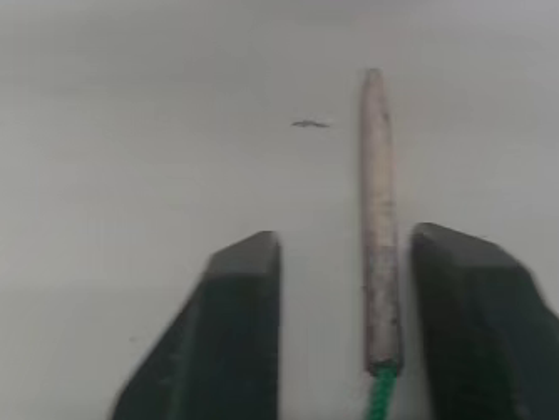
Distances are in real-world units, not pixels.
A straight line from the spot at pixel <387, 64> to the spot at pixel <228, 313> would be 6 centimetres long.
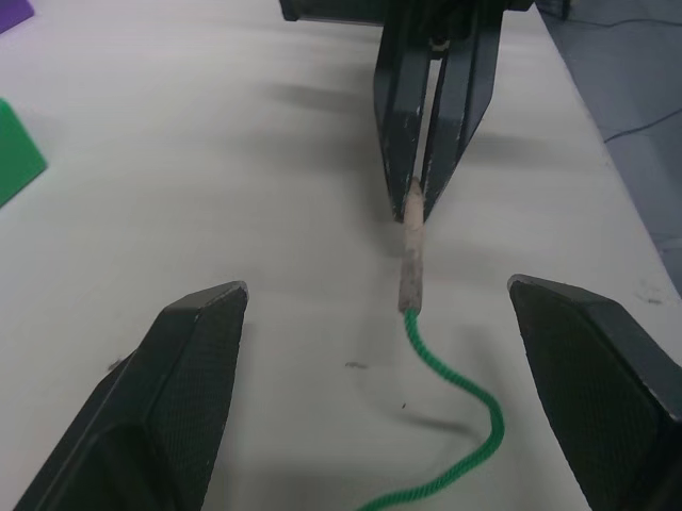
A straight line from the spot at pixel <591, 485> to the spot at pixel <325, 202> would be 10 centimetres long.
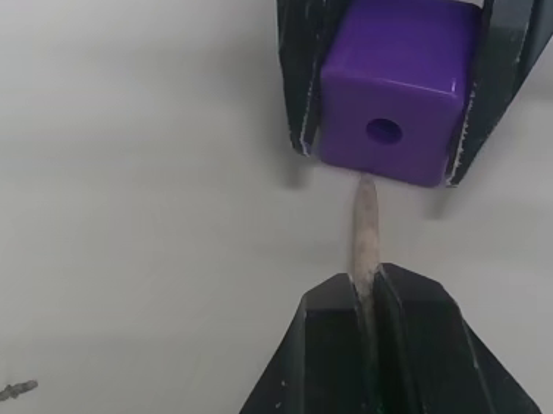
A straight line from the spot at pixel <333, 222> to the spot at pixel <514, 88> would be 4 centimetres long.
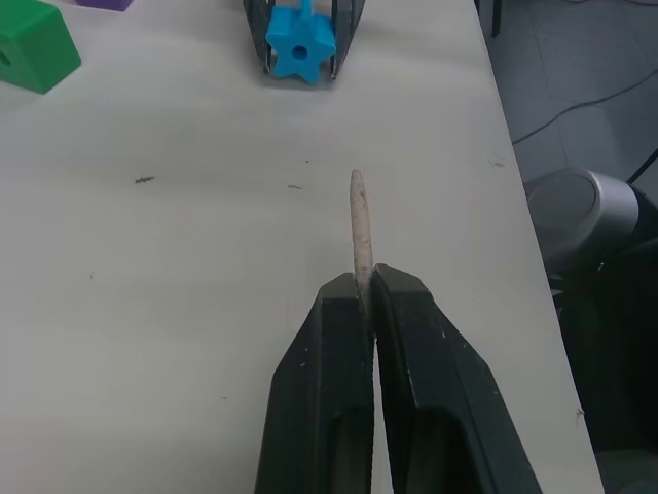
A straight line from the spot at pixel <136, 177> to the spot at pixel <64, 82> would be 8 centimetres long.
